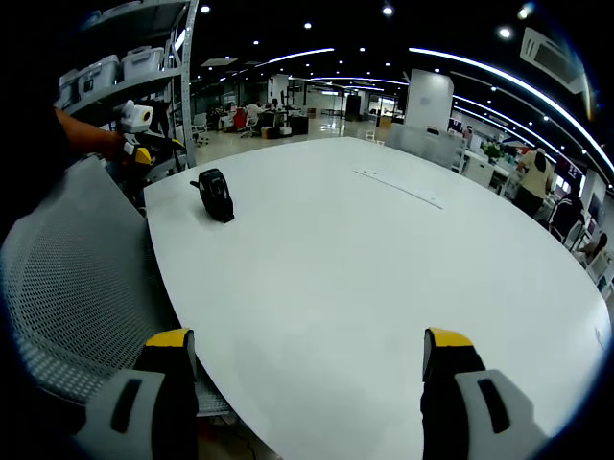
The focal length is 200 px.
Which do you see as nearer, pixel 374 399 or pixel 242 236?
pixel 374 399

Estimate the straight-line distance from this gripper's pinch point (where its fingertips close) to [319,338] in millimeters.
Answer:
82

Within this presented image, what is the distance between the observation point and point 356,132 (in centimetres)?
450.5

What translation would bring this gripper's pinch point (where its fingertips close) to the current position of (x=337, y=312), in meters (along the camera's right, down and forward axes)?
(0.027, 0.026, 0.095)

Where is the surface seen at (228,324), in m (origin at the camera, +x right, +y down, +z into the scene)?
(-0.090, 0.098, 0.198)

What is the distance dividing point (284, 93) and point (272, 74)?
91.1cm

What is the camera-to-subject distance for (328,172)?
58.8 cm

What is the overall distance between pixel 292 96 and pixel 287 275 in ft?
20.952

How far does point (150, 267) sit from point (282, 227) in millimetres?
251

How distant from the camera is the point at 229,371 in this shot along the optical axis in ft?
0.508

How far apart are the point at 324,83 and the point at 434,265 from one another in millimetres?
6670

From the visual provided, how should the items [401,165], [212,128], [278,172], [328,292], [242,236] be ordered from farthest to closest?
[212,128], [401,165], [278,172], [242,236], [328,292]

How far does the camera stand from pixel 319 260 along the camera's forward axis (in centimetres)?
28.9

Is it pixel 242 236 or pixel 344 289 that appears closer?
pixel 344 289

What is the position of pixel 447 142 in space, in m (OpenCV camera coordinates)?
(0.806, -0.552, 0.891)

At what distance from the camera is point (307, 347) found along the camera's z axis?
0.185 m

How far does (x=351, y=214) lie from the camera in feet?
1.301

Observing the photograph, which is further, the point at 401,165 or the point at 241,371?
the point at 401,165

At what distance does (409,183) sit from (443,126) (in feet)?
16.028

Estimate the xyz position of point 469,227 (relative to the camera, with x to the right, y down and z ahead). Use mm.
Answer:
(403, -22, 395)

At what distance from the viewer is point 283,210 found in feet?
1.293

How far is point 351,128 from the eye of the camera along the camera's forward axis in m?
4.699

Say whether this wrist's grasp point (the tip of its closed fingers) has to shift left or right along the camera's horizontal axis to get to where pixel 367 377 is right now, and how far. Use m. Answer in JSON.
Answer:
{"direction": "right", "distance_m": 0.053}

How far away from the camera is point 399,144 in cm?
109.7

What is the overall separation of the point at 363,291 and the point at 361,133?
16.900 ft

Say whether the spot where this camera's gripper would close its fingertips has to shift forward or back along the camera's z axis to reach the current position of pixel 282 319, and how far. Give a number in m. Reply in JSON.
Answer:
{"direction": "forward", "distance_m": 0.085}

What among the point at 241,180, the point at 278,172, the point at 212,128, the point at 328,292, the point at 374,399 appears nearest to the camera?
the point at 374,399
